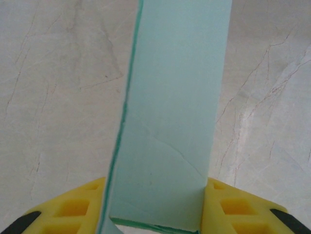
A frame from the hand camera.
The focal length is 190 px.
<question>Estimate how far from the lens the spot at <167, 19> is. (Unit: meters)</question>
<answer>I'd say 0.081 meters.</answer>
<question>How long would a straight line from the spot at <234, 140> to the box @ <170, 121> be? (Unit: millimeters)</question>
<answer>My estimate is 130 millimeters.</answer>
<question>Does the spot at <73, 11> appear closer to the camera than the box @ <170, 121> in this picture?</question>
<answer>No</answer>
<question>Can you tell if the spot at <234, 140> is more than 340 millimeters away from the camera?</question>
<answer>No</answer>
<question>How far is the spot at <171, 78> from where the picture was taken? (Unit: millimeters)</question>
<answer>Around 79 millimeters.</answer>
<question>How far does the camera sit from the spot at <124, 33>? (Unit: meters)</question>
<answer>The camera is 0.194 meters from the spot at <124, 33>.</answer>
